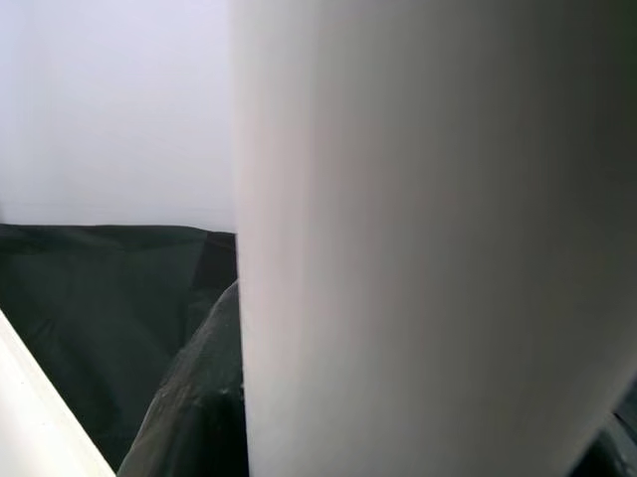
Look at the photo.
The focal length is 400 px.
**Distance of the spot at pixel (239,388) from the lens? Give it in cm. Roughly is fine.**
I'd say 7 cm.

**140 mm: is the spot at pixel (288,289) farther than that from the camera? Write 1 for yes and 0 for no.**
0

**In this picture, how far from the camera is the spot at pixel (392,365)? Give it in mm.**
The camera is 61 mm from the spot at pixel (392,365).

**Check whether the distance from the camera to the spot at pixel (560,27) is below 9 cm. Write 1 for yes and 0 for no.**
1

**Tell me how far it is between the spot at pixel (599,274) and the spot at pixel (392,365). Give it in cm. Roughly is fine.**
I get 3 cm.

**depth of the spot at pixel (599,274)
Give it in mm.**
I'd say 59 mm.

